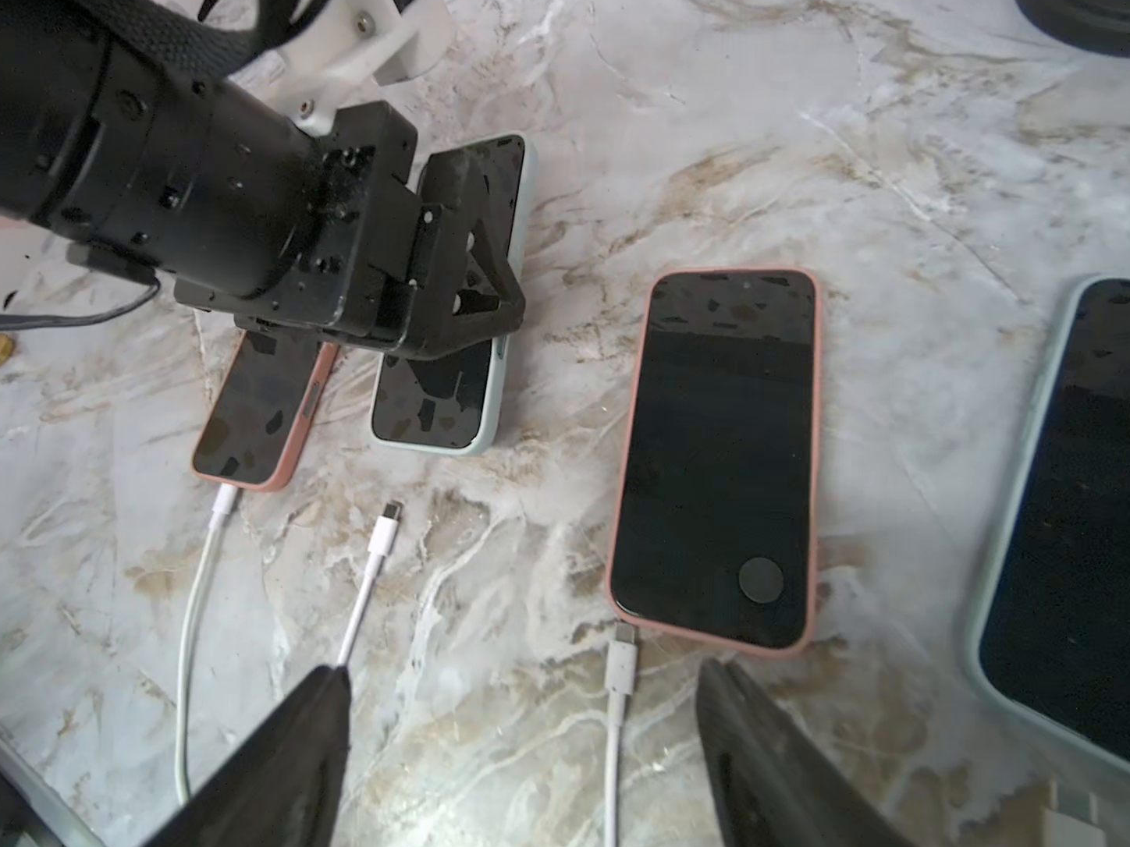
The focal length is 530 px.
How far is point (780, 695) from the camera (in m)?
0.181
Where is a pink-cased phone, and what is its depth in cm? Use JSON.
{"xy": [715, 453], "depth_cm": 21.0}
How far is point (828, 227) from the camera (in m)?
0.243
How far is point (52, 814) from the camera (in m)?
0.260
